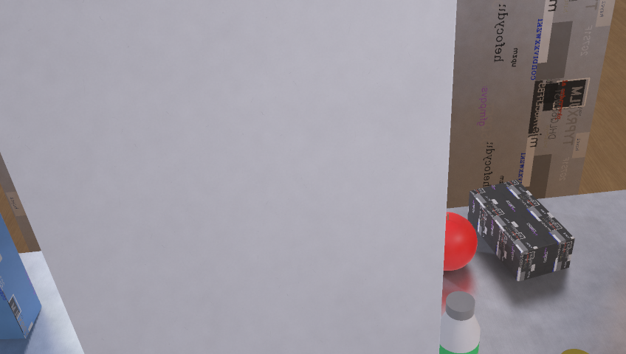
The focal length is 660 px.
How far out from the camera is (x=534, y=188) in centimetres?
142.4

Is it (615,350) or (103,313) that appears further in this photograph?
(615,350)

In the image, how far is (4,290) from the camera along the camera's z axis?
828 mm

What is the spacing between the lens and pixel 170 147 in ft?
1.151

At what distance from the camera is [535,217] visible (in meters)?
0.913

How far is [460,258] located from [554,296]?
13.1 cm

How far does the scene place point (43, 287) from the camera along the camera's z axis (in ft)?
3.134

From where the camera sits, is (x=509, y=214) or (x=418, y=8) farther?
(x=509, y=214)

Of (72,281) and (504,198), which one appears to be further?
(504,198)

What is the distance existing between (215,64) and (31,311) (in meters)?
0.692

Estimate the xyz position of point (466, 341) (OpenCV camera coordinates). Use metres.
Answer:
(0.162, 0.174, 0.693)

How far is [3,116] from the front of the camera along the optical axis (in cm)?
31.0

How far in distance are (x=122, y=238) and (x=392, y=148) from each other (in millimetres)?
169

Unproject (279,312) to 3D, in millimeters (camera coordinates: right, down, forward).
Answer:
(-23, 92, 446)

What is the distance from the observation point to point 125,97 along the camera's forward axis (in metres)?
0.327

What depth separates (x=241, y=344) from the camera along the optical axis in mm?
449

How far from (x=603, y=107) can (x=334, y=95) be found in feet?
7.715

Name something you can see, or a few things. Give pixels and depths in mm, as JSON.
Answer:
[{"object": "box", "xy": [520, 230], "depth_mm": 894}, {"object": "bottle", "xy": [459, 325], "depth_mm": 688}]
